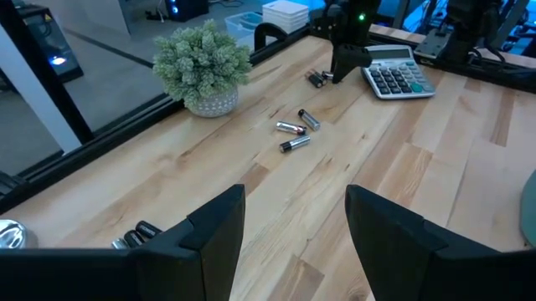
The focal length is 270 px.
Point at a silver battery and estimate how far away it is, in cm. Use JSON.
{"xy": [306, 116], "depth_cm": 46.8}
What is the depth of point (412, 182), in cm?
37.6
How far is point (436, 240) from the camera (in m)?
0.063
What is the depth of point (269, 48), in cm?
66.8
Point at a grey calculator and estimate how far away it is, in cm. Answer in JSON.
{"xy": [395, 76], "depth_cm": 55.1}
